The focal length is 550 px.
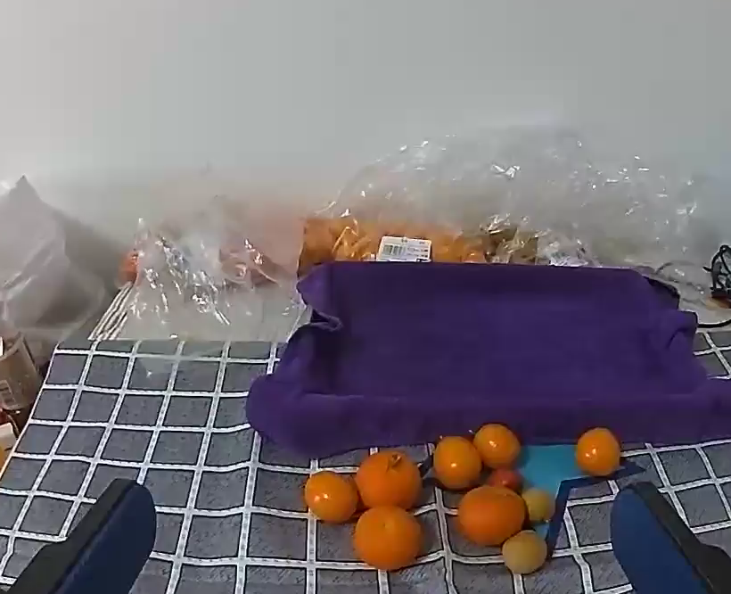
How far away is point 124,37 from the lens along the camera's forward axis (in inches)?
22.53

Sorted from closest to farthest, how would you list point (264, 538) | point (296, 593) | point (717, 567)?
point (717, 567) < point (296, 593) < point (264, 538)

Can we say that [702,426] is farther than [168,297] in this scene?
No

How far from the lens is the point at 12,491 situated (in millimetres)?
325

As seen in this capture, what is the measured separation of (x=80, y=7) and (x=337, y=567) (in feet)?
2.209

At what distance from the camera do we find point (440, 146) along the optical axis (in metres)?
0.601

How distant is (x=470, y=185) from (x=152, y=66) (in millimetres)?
409

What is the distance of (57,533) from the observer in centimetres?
29.7

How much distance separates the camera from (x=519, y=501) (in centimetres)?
30.1

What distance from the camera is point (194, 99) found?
2.013ft

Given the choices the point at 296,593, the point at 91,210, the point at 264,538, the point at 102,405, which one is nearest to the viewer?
the point at 296,593

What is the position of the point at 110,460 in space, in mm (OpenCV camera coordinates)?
(-190, 118, 362)

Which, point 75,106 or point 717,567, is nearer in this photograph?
point 717,567

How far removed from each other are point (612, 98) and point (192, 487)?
2.027ft

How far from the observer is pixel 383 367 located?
45.2 centimetres

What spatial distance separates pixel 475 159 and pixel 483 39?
144 millimetres

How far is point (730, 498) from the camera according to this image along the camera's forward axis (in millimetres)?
312

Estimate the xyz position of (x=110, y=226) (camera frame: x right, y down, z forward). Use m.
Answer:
(-0.352, -0.100, 0.695)

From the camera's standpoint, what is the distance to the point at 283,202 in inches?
26.61

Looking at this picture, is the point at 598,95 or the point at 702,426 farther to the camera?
the point at 598,95

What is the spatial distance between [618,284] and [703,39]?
0.363 metres

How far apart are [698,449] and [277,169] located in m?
0.546

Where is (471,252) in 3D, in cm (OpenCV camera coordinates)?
(11.4, -4.8, 58.8)
